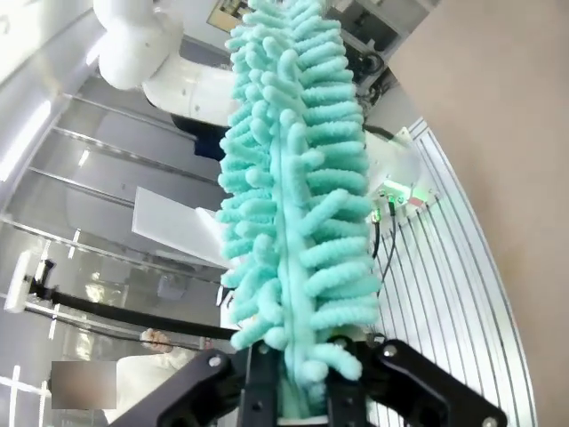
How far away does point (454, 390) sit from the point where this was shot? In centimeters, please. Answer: Roughly 7.6cm from the viewpoint.
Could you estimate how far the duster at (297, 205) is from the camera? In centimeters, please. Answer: Somewhere near 11.5cm.
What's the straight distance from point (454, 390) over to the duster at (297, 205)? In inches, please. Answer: The distance is about 3.2in.
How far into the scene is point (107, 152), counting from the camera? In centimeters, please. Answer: The camera is 281.7cm from point (107, 152).
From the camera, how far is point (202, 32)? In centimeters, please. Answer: Close to 376.7cm.
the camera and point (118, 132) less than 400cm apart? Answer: Yep
